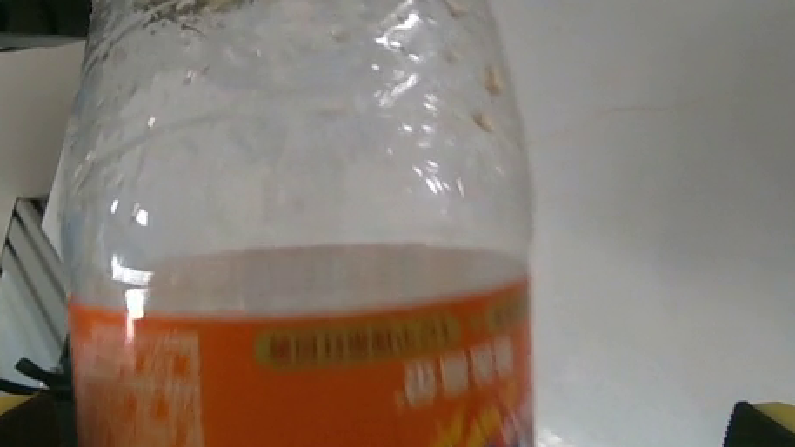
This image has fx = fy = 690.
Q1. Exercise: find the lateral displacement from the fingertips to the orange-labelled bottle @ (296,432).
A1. Left: 1.0 cm.

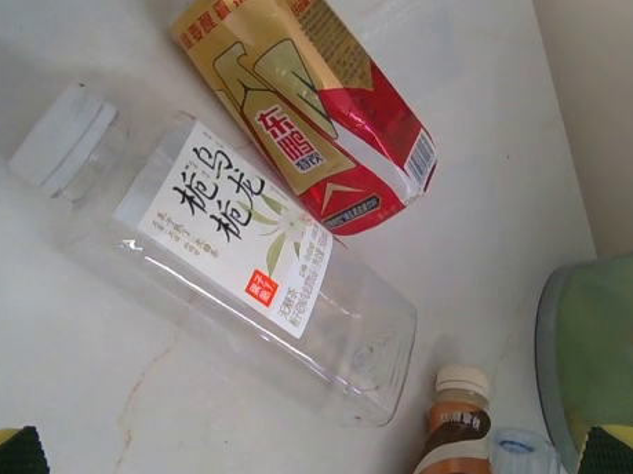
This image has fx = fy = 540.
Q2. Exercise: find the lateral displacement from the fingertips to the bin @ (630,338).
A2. Right: 25.8 cm.

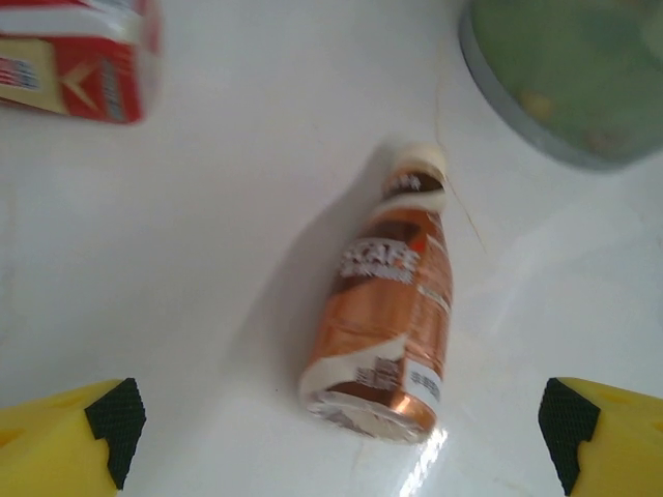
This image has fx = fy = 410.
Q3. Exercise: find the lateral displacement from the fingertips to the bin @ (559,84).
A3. Right: 16.0 cm.

